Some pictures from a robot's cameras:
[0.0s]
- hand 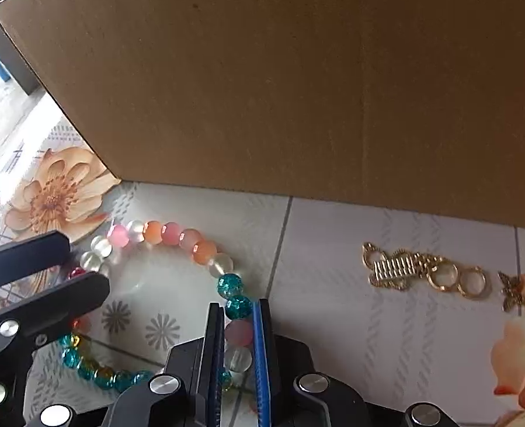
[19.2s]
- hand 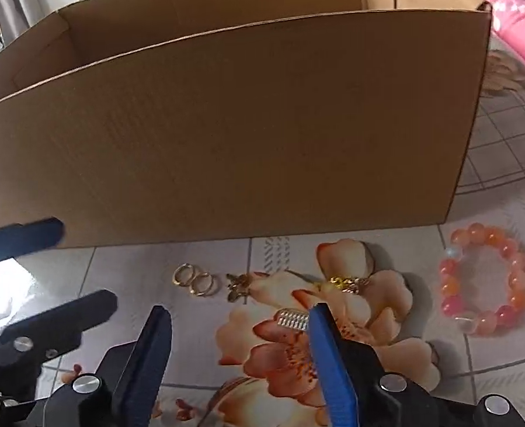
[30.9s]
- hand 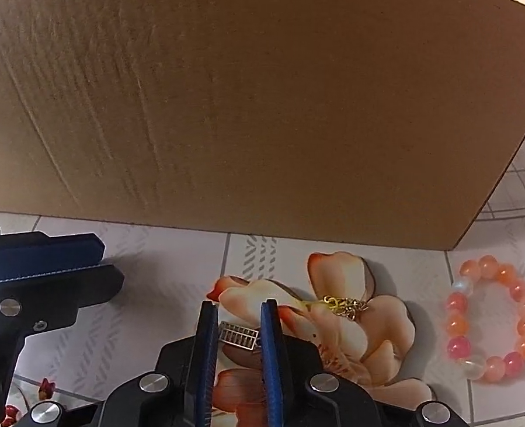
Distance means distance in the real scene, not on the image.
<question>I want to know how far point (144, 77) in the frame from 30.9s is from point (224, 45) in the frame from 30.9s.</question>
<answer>I'd say 1.0 in.</answer>
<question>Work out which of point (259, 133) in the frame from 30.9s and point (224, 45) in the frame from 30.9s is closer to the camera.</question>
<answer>Closer: point (224, 45) in the frame from 30.9s</answer>
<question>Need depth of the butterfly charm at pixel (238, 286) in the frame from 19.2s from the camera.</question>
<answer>6.6 in.</answer>
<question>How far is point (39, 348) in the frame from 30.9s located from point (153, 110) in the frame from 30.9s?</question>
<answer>Close to 3.9 in.</answer>
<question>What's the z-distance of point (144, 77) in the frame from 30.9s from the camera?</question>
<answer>About 3.6 in.</answer>
